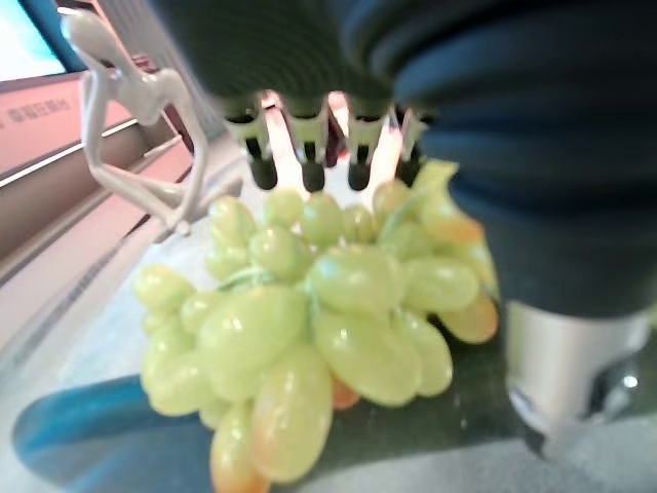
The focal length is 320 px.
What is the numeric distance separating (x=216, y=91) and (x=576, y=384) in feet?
0.359

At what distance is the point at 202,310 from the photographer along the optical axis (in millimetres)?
121

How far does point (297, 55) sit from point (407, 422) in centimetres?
12.2

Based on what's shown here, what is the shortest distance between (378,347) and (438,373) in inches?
1.13

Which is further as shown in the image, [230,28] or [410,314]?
[410,314]

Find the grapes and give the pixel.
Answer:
(307,319)

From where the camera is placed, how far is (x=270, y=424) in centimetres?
9.0

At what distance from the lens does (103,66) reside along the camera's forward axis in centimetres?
29.8

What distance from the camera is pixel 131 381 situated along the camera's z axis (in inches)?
7.61

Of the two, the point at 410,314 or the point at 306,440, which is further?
the point at 410,314

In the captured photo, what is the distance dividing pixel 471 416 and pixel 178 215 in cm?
33.6

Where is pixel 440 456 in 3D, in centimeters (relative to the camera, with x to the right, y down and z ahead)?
(3.6, 6.5, 11.0)

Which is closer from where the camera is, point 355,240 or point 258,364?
point 258,364

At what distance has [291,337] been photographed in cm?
10.4

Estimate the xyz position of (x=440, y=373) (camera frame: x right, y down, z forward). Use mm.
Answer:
(37, 37, 112)

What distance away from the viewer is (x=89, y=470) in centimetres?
15.8

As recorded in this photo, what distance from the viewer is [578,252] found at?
52mm

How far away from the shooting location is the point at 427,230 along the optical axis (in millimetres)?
124
